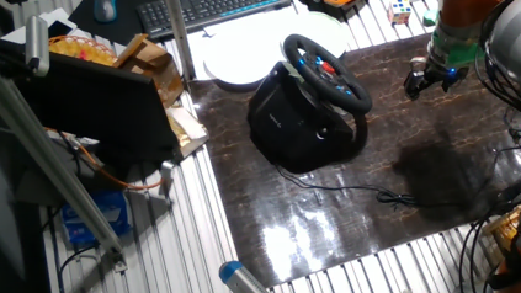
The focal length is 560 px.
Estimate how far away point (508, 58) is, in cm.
86.7
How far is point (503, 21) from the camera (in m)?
0.878
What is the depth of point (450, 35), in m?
1.085
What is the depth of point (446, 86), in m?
1.339
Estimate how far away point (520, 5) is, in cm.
86.7
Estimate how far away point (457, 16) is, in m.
1.022
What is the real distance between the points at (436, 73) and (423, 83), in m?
0.063
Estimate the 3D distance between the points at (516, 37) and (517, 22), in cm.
2.6
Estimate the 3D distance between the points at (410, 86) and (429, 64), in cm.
6.8
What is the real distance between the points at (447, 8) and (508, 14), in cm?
17.4
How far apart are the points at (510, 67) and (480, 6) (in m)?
0.171
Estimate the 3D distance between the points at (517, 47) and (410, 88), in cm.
42.8
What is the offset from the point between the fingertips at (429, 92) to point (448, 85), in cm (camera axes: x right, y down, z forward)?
4.5, -1.6, -1.4
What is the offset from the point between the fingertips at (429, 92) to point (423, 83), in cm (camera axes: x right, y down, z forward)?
-2.4, -1.4, -6.9
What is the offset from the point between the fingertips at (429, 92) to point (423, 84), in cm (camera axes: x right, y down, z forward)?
-2.5, -1.1, -7.2
